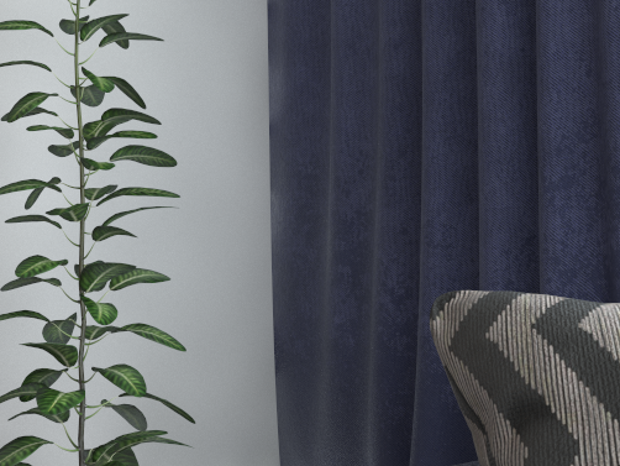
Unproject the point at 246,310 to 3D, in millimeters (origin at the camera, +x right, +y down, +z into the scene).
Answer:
(-175, 210, 3052)

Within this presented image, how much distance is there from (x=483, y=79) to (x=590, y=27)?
264mm

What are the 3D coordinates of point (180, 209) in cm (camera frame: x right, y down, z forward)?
(-35, -6, 294)

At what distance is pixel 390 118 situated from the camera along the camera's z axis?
2.59m

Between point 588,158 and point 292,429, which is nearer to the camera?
point 588,158

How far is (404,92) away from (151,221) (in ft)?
2.55

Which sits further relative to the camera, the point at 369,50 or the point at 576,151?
the point at 369,50

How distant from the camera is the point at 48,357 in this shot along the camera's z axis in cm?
274

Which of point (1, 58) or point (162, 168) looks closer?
point (1, 58)

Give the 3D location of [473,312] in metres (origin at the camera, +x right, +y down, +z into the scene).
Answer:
(0.14, 0.07, 0.93)

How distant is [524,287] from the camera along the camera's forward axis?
7.52ft

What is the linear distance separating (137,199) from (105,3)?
522mm

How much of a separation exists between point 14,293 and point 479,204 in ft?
3.81

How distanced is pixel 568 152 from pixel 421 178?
1.39ft

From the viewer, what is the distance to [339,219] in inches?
109

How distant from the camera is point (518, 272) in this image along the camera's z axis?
2.29m

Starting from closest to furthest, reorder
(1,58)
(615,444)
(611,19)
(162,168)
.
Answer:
1. (615,444)
2. (611,19)
3. (1,58)
4. (162,168)

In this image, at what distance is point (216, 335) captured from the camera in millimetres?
3002

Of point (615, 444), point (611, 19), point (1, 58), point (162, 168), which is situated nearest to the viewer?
point (615, 444)

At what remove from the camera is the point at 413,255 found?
8.56ft

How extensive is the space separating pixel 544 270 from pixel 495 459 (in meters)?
1.33

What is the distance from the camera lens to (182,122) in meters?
2.94

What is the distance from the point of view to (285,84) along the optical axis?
9.74 ft
